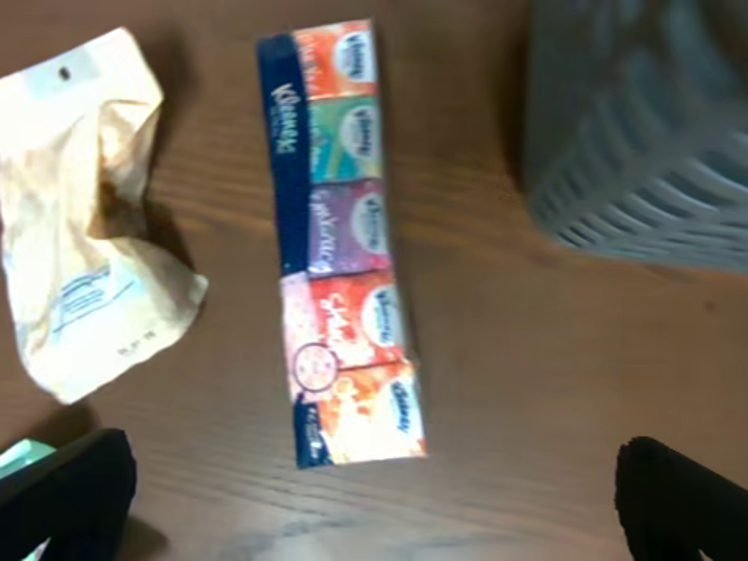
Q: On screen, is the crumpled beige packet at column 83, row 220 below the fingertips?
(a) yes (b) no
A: (b) no
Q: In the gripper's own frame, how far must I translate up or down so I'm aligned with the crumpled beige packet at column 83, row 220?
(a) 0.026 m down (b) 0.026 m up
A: (a) 0.026 m down
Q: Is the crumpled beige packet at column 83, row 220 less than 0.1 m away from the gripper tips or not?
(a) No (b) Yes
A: (a) No
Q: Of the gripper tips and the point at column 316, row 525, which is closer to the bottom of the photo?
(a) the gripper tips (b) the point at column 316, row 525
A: (b) the point at column 316, row 525
